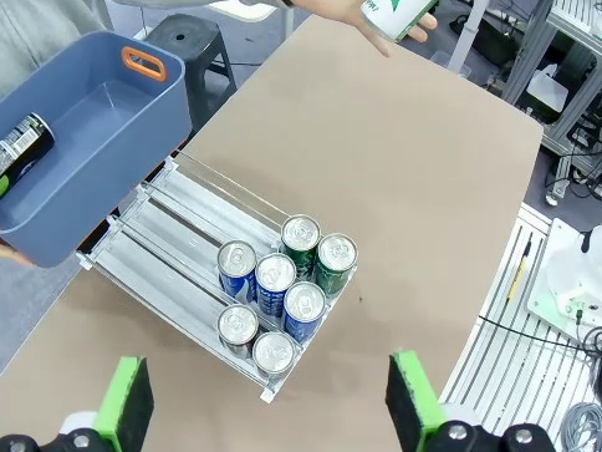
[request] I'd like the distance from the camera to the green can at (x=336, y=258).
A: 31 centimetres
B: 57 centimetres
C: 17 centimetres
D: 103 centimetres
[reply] B
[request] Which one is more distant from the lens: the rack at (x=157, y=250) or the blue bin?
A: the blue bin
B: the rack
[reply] B
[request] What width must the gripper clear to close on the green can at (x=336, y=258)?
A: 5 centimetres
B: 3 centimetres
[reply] A
